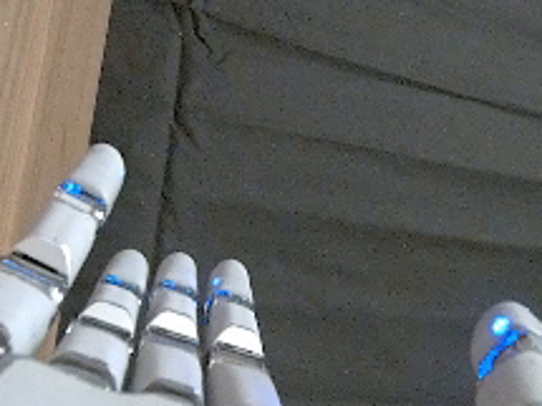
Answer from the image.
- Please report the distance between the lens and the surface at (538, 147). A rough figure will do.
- 0.75 metres
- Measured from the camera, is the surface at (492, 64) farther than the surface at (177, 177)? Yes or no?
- Yes
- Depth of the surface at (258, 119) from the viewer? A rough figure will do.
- 0.66 metres
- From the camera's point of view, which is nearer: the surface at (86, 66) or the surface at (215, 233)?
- The surface at (86, 66)
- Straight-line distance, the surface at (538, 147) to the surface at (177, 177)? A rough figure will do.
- 0.48 metres
